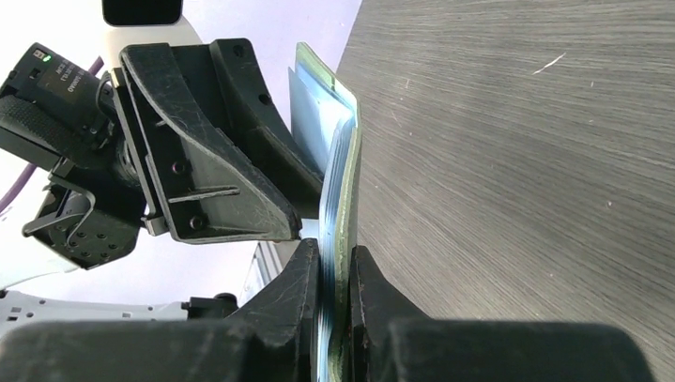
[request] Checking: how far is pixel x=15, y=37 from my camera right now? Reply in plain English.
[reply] Looks like 58 cm.
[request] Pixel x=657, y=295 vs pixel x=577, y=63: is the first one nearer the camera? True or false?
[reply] True
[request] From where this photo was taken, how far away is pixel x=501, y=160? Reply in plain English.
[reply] Looks like 30 cm.
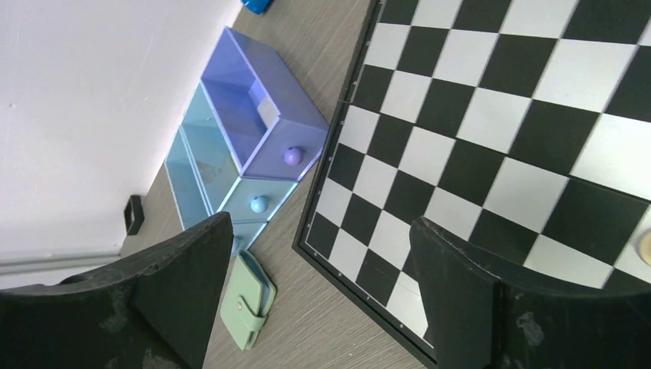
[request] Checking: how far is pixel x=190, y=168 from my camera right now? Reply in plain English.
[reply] Looks like 48 cm.
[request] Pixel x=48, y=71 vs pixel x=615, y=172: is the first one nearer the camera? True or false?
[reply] False
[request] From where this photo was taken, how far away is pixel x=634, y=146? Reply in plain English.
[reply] Looks like 17 cm.
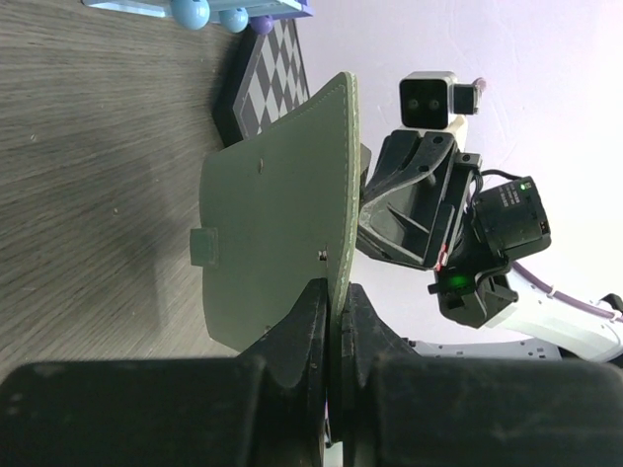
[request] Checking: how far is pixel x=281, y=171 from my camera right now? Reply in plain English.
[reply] Looks like 16 cm.
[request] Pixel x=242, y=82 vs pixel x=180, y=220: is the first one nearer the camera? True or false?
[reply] False
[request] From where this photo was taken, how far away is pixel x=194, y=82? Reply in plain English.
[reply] Looks like 31 cm.
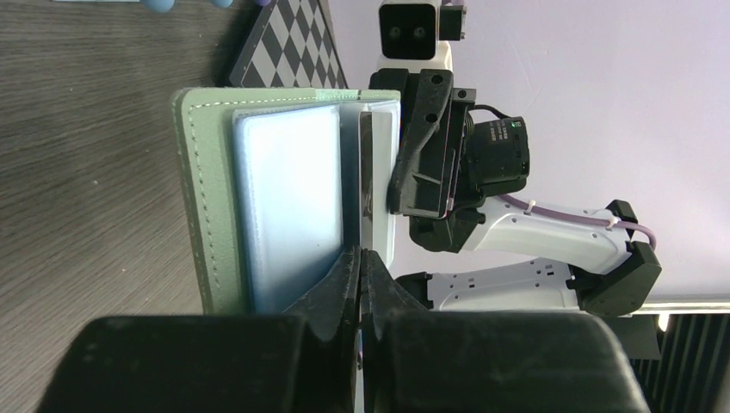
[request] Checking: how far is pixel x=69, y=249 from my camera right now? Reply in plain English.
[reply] Looks like 19 cm.
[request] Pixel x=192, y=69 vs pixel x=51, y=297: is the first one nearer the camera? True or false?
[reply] False
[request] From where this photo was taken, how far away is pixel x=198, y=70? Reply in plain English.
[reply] Looks like 30 cm.
